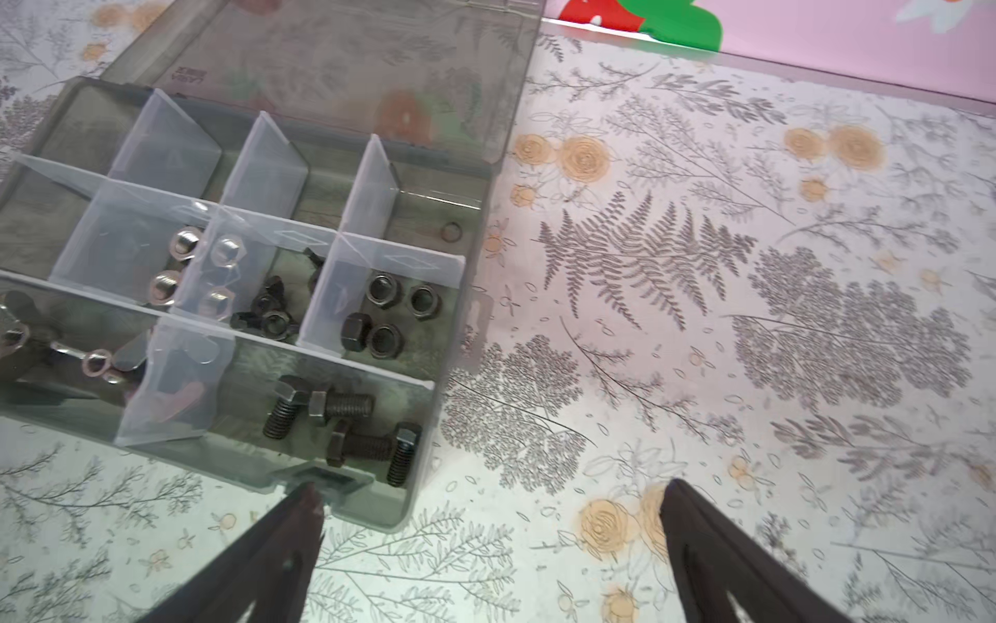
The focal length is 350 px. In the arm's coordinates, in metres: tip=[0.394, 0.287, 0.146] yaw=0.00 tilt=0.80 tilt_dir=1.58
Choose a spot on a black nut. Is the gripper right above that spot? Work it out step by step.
Black nut: pixel (358, 323)
Spot straight below the gripper: (491, 462)
Gap right in the picture ≈ -0.083 m
Gap up in the picture ≈ 0.077 m
Picture right, in the arm's axes = (cos(yaw), sin(yaw)) = (cos(0.00), sin(0.00)) = (1.000, 0.000)
Picture up, in the arm's axes = (-sin(yaw), cos(yaw)) = (0.000, 1.000)
Move = gap right · picture right + gap up · picture up = -0.083 · (1.000, 0.000) + 0.077 · (0.000, 1.000) = (-0.083, 0.077) m
New position = tip + move = (0.394, 0.287) + (-0.083, 0.077) = (0.311, 0.364) m
Distance to move = √((-0.083)² + 0.077²) = 0.113 m
Lined up (within 0.02 m)? 0.113 ≥ 0.02, so no
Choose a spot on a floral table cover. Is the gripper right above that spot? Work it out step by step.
Floral table cover: pixel (738, 273)
Spot straight below the gripper: (491, 462)
Gap right in the picture ≈ 0.176 m
Gap up in the picture ≈ 0.114 m
Picture right, in the arm's axes = (cos(yaw), sin(yaw)) = (cos(0.00), sin(0.00)) = (1.000, 0.000)
Picture up, in the arm's axes = (-sin(yaw), cos(yaw)) = (0.000, 1.000)
Move = gap right · picture right + gap up · picture up = 0.176 · (1.000, 0.000) + 0.114 · (0.000, 1.000) = (0.176, 0.114) m
New position = tip + move = (0.394, 0.287) + (0.176, 0.114) = (0.570, 0.401) m
Distance to move = √(0.176² + 0.114²) = 0.210 m
Lined up (within 0.02 m)? 0.210 ≥ 0.02, so no
